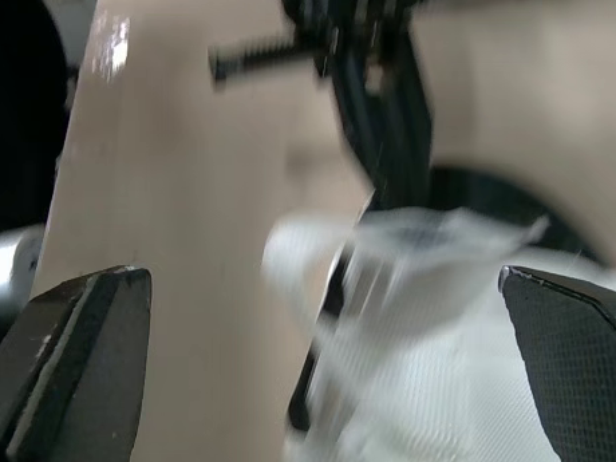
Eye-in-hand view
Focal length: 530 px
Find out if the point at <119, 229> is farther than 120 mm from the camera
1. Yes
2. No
1.
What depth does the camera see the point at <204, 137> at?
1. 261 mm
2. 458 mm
1.
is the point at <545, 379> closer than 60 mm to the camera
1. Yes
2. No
2.
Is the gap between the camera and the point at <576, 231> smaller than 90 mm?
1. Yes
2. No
2.
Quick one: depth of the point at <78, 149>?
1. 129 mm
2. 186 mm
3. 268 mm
3.
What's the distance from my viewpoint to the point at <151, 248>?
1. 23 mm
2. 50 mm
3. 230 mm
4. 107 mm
3.
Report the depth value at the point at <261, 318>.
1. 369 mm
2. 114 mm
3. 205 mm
3.
